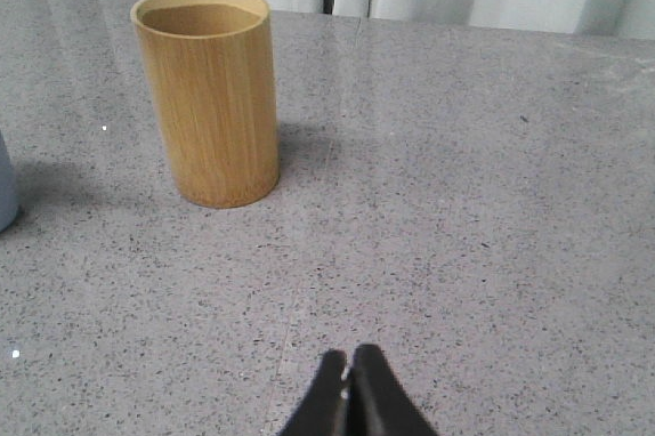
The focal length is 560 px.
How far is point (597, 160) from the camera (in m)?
0.467
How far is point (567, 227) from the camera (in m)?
0.405
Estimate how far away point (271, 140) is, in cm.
39.0
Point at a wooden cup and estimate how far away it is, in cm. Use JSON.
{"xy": [189, 47], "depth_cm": 30.4}
